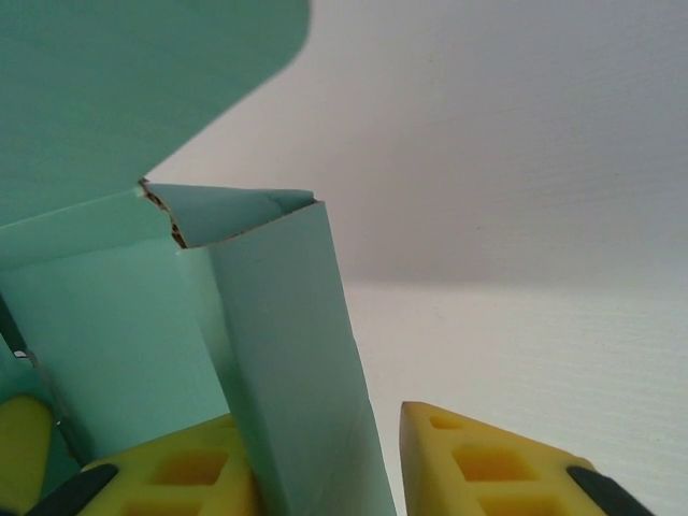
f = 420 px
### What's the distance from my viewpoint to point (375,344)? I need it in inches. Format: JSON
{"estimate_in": 10.1}

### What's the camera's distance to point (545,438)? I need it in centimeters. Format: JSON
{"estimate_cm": 19.0}

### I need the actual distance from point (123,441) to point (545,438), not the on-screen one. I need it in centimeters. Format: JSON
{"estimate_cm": 18.2}

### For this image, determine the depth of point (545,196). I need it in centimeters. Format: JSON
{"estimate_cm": 20.3}

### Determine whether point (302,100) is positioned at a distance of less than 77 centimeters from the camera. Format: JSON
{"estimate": true}

